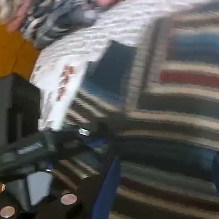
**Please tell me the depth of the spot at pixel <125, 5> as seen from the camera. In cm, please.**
44.3 cm

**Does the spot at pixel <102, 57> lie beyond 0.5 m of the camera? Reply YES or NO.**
NO

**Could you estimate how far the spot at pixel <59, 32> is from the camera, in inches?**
24.3 in

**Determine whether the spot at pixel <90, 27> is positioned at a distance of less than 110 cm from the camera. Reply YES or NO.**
YES

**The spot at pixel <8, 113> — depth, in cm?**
20.8 cm

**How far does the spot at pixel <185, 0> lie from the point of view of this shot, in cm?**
31.1 cm

